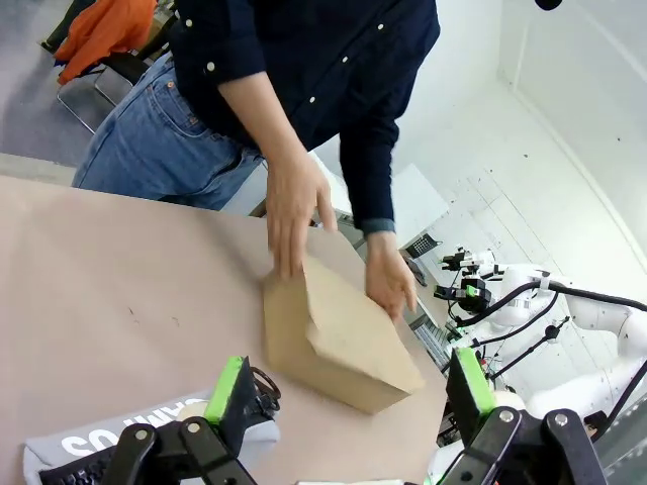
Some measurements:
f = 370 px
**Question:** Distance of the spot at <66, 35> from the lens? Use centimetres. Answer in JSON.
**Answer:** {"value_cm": 174.1}

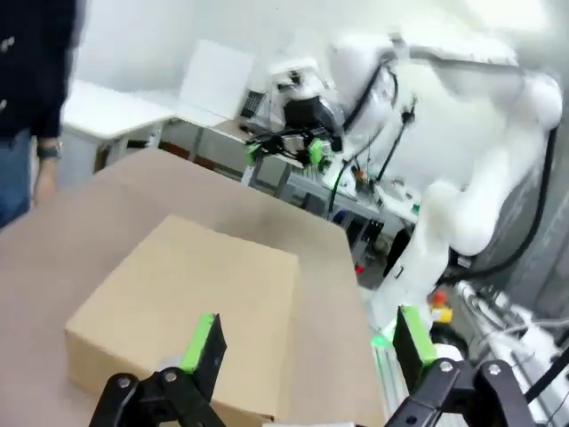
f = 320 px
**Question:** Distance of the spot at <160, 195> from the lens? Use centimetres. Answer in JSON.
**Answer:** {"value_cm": 61.1}

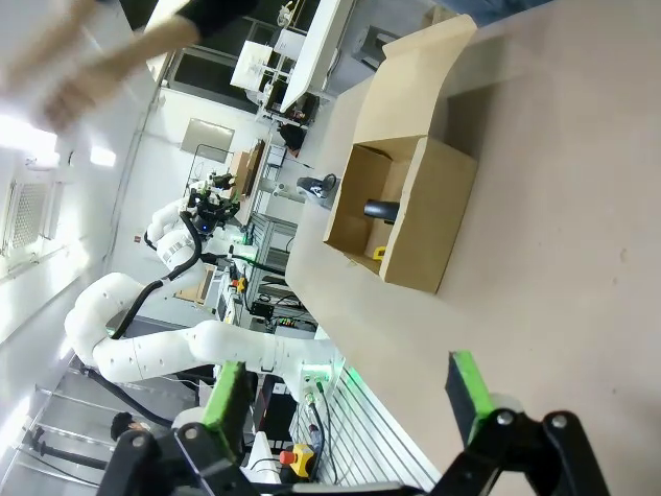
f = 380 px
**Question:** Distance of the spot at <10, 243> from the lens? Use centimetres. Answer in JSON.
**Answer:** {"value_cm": 206.3}

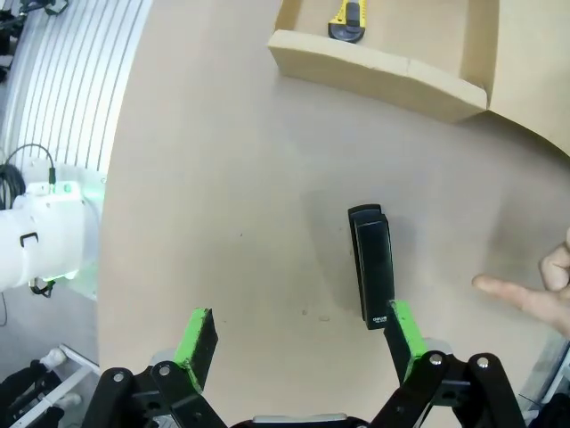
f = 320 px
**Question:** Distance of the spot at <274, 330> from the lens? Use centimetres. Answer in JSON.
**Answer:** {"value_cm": 34.2}

